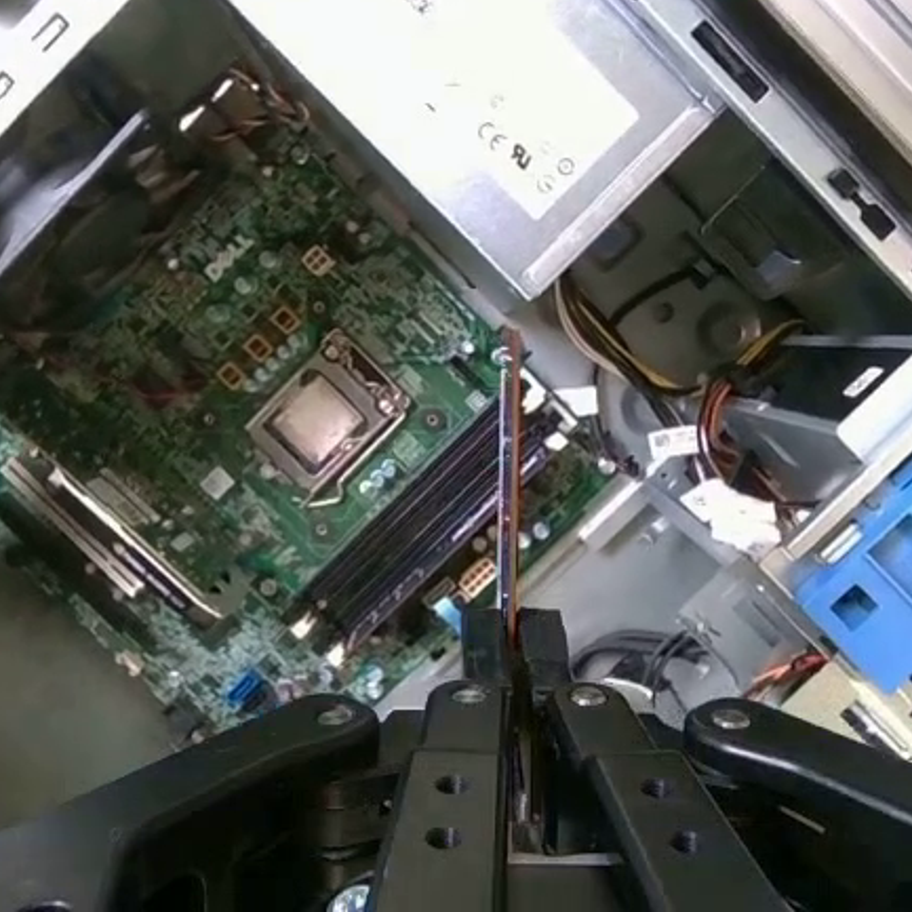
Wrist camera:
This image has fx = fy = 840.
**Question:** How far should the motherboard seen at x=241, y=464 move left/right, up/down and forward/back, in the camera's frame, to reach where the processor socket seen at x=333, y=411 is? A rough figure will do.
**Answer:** 5 centimetres right, 3 centimetres up, 1 centimetre back

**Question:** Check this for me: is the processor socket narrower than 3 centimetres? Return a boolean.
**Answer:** false

